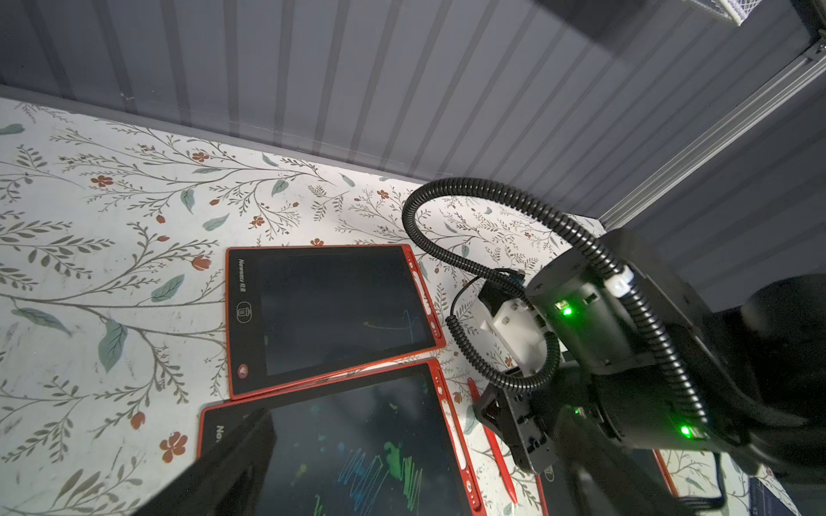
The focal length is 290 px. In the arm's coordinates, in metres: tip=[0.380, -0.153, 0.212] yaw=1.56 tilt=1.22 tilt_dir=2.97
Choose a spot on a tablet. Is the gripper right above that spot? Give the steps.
Tablet: at (331, 310)
Going straight down, the gripper lands at: (318, 482)
Gap right in the picture ≈ -0.016 m (as if seen from straight overhead; perspective puts the point's pixel right of the landing spot)
Gap up in the picture ≈ 0.140 m
Picture right, in the arm's axes = (cos(yaw), sin(yaw)) = (cos(1.56), sin(1.56)) = (0.011, 1.000)
Picture up, in the arm's axes = (-sin(yaw), cos(yaw)) = (-1.000, 0.011)
Move = gap right × picture right + gap up × picture up = -0.016 × (0.011, 1.000) + 0.140 × (-1.000, 0.011) = (-0.140, -0.014) m
Target = tip + move = (0.380, -0.153) + (-0.140, -0.014) = (0.240, -0.167) m
Distance to move = √((-0.140)² + (-0.014)²) = 0.141 m
Lined up (within 0.02 m)? 0.141 ≥ 0.02, so no
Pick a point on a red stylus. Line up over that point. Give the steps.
Red stylus: at (471, 384)
Going straight down, the gripper lands at: (318, 482)
Gap right in the picture ≈ 0.156 m
Gap up in the picture ≈ 0.092 m
Picture right, in the arm's axes = (cos(yaw), sin(yaw)) = (cos(1.56), sin(1.56)) = (0.011, 1.000)
Picture up, in the arm's axes = (-sin(yaw), cos(yaw)) = (-1.000, 0.011)
Move = gap right × picture right + gap up × picture up = 0.156 × (0.011, 1.000) + 0.092 × (-1.000, 0.011) = (-0.090, 0.157) m
Target = tip + move = (0.380, -0.153) + (-0.090, 0.157) = (0.290, 0.004) m
Distance to move = √((-0.090)² + 0.157²) = 0.181 m
Lined up before the move (within 0.02 m)? 0.181 ≥ 0.02, so no
